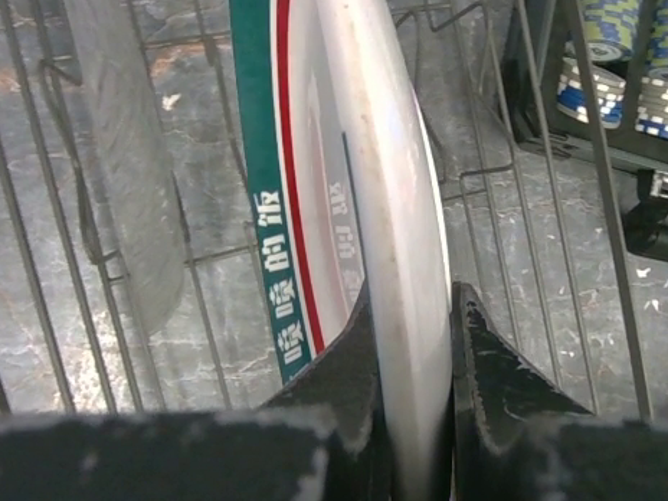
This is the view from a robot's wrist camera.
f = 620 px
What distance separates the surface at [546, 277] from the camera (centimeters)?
39 cm
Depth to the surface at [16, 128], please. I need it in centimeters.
34 cm
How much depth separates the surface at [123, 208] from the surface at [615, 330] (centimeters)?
5 cm
